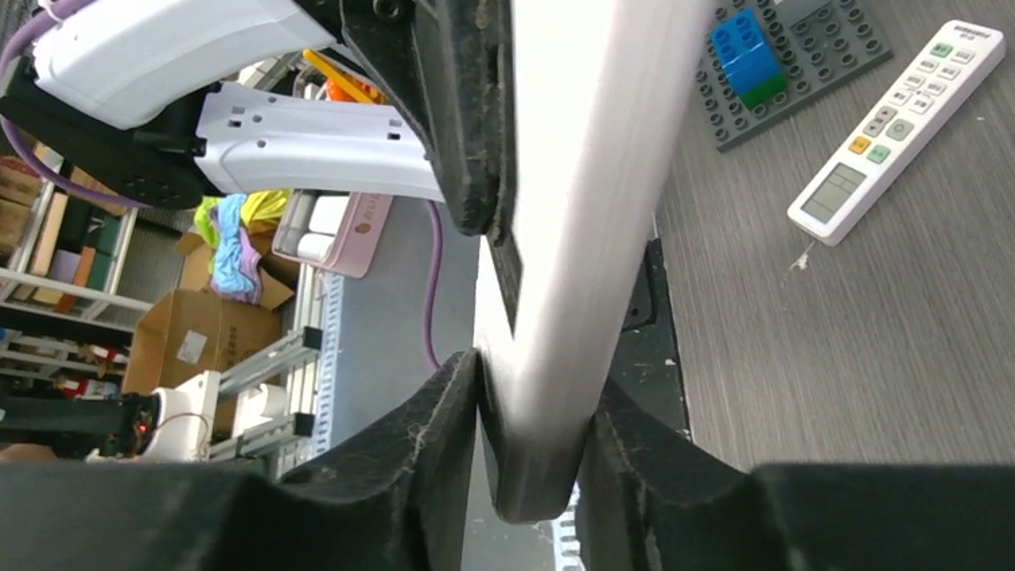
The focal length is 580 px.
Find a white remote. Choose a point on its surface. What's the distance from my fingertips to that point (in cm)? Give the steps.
Where the fingertips would meet: at (527, 365), depth ≈ 14.9 cm
White remote: at (957, 58), depth ≈ 34.1 cm
Ahead = object depth - fingertip depth = 34.1 - 14.9 = 19.2 cm
Right of the fingertips ≈ 25.1 cm
Down from the fingertips ≈ -16.0 cm
Total distance = √(ahead² + right² + down²) = √(19.2² + 25.1² + (-16.0)²) = 35.4 cm
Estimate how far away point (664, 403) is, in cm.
42.7
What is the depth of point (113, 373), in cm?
340.4
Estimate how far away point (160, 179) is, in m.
0.37
